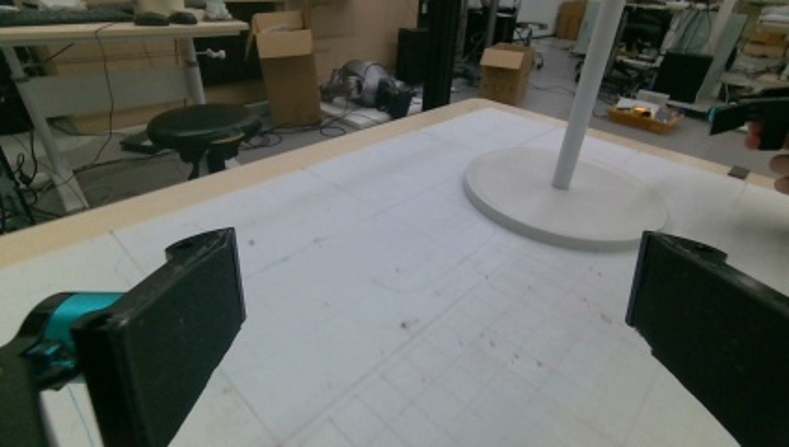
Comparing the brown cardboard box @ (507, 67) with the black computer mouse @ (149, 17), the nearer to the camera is the black computer mouse.
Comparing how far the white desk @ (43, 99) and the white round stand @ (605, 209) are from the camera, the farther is the white desk.
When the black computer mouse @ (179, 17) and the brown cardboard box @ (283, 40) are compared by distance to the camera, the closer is the black computer mouse.
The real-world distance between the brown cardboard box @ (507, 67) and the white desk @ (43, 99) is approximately 2504 millimeters.
